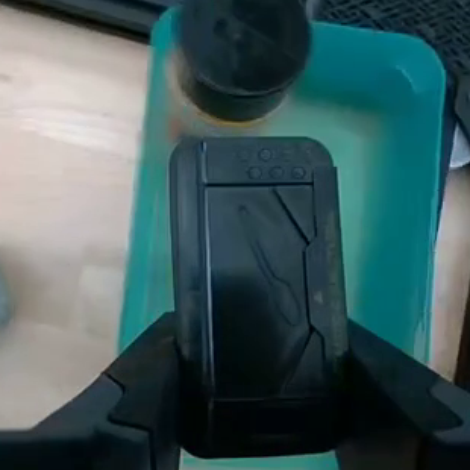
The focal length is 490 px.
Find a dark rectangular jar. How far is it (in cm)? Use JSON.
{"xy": [256, 284], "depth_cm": 8.6}
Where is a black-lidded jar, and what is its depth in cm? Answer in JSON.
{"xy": [243, 41], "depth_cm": 15.2}
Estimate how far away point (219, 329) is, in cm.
8.5
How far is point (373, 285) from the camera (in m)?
0.251
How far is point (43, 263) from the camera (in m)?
0.247
